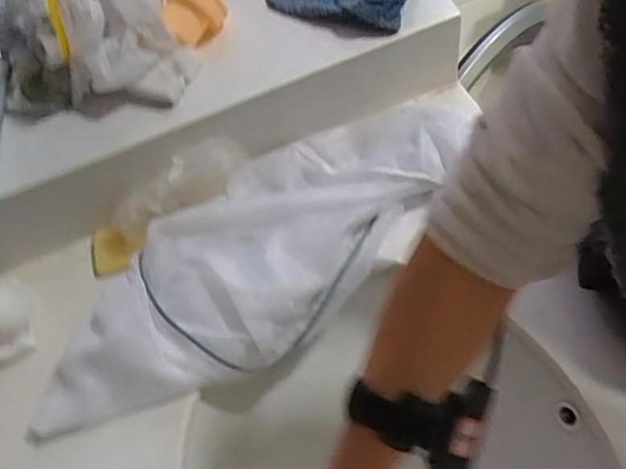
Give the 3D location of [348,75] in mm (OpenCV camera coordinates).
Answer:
(40, -163, 529)

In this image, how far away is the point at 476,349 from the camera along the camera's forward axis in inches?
12.74

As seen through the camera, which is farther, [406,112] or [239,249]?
[406,112]

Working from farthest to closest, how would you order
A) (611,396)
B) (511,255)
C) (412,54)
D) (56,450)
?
1. (412,54)
2. (56,450)
3. (611,396)
4. (511,255)

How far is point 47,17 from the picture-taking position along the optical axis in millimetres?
467

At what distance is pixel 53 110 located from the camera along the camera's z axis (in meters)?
0.528

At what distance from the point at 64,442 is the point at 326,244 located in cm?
27.9

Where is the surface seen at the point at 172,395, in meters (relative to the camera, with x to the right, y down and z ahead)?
(-0.119, 0.143, 0.485)

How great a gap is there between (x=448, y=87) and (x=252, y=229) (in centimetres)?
28.7

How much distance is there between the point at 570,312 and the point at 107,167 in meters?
0.441

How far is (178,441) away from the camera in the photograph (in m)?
0.478

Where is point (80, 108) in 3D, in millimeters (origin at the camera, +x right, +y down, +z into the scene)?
(-208, -117, 528)

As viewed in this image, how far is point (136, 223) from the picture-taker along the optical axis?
0.537 meters

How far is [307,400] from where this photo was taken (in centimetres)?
59.6

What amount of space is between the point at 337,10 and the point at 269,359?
0.350 m

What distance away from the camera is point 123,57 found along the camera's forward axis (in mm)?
499

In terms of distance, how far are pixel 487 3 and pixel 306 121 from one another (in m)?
1.182

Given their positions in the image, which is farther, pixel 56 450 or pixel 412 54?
pixel 412 54

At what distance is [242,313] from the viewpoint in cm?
47.6

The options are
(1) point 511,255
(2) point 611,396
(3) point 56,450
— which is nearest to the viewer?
(1) point 511,255

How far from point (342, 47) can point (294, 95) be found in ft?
0.217

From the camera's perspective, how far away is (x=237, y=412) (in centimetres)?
55.9

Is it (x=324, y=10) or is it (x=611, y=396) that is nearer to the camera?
(x=611, y=396)
